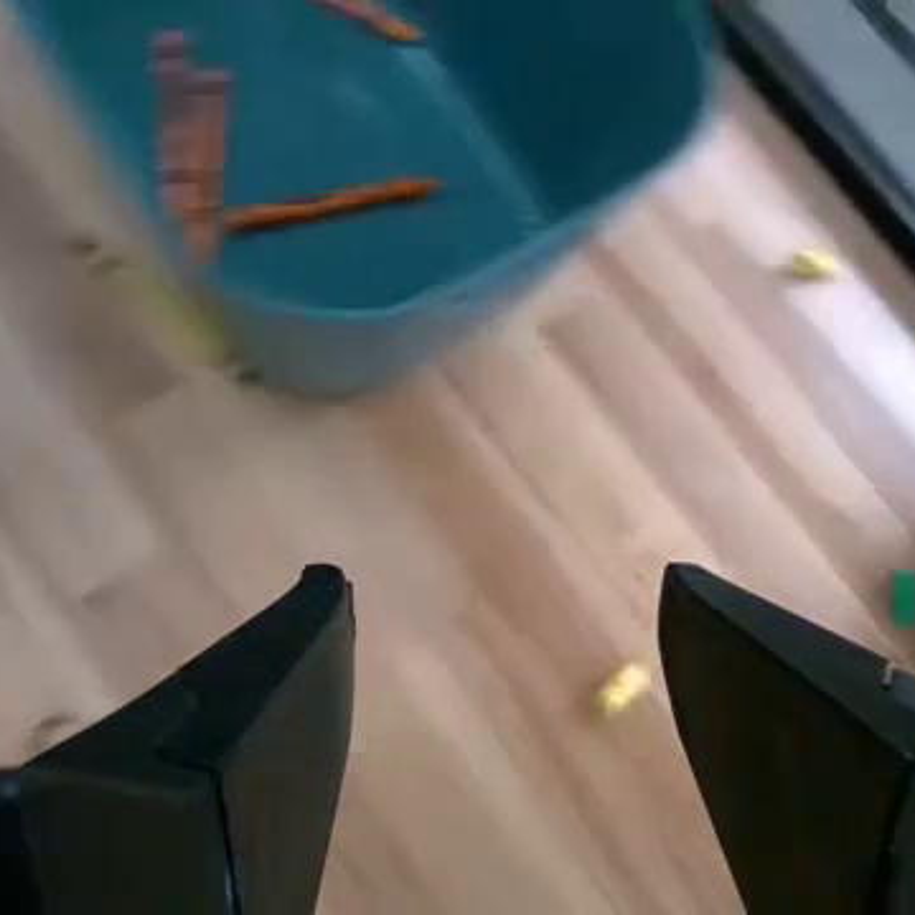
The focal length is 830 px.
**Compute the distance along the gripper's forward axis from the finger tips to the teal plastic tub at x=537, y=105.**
282 millimeters.

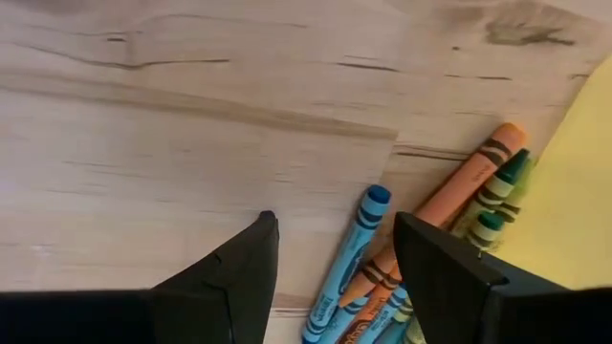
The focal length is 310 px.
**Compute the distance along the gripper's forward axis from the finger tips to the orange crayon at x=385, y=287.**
10 millimeters.

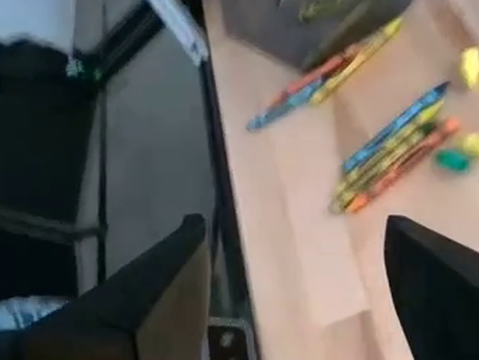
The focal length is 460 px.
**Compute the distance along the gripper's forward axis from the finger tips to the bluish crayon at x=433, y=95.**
207 millimeters.

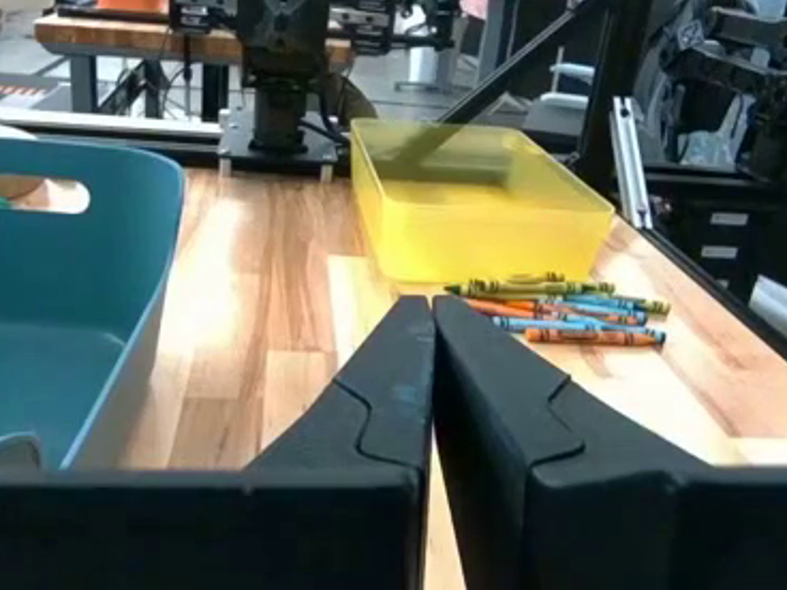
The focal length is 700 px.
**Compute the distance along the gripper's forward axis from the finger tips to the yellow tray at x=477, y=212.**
392 millimeters.

